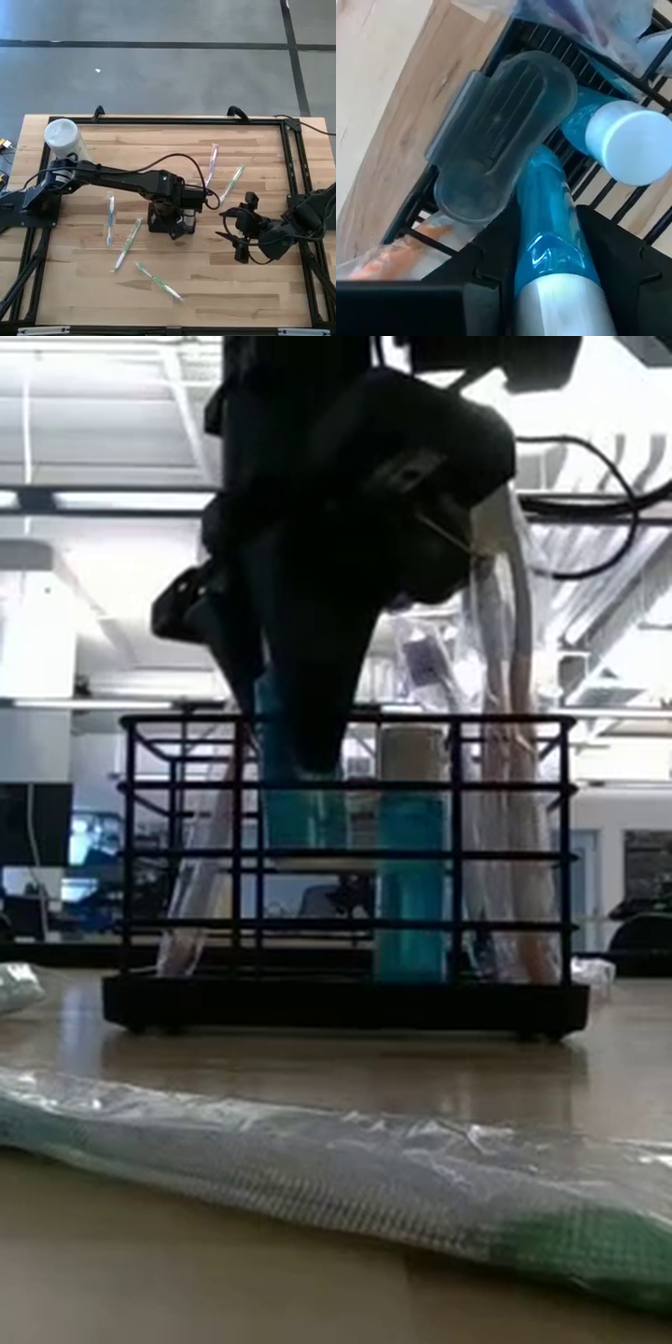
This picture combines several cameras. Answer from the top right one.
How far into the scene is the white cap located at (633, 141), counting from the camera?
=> That's 8.3 cm.
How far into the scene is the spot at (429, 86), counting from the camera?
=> That's 17.9 cm.
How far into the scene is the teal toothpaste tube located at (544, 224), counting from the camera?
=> That's 8.2 cm.
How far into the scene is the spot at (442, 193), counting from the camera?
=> That's 9.8 cm.
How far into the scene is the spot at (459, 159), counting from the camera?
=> That's 9.5 cm.
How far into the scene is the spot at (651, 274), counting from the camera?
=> That's 5.9 cm.
